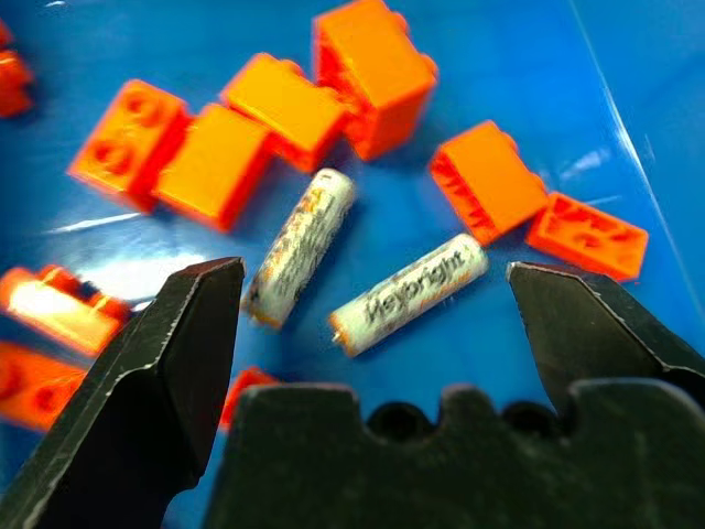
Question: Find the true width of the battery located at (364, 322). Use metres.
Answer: 0.014 metres

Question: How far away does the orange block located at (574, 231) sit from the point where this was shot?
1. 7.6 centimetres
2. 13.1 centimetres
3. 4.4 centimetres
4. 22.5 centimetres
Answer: 2

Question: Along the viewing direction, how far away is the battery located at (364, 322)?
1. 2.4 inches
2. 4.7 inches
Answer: 2

